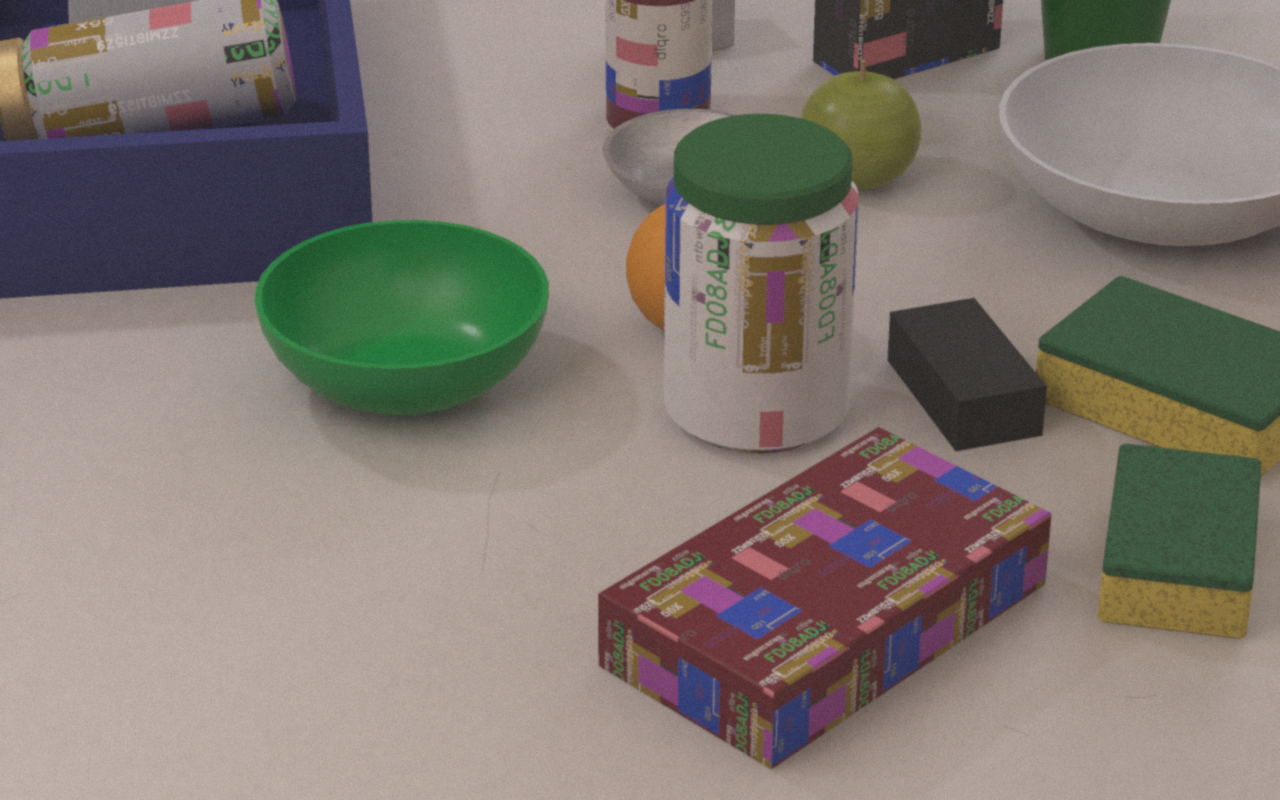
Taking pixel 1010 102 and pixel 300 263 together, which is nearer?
pixel 300 263

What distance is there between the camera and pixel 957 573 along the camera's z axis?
3.905ft

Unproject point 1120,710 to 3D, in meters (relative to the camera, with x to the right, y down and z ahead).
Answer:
(0.182, 0.118, 1.176)

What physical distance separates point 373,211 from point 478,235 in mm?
123

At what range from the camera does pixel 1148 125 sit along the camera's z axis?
5.106ft

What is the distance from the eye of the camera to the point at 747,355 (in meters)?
1.293

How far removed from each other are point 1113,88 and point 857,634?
49.6cm

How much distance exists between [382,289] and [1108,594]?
1.245 ft

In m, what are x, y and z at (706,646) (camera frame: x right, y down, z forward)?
(0.025, 0.091, 1.150)

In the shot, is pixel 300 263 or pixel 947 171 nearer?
pixel 300 263

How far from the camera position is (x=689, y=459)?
1322 mm

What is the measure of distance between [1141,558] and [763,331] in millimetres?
187

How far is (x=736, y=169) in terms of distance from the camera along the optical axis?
1274 millimetres

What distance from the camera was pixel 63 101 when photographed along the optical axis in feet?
4.763

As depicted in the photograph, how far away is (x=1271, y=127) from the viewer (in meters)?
1.535

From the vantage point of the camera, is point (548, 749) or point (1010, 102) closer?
point (548, 749)

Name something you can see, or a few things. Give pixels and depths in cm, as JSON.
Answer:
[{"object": "bowl", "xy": [402, 313], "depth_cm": 140.6}, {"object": "jar", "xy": [759, 282], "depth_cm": 127.3}]

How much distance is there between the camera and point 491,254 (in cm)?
139.7
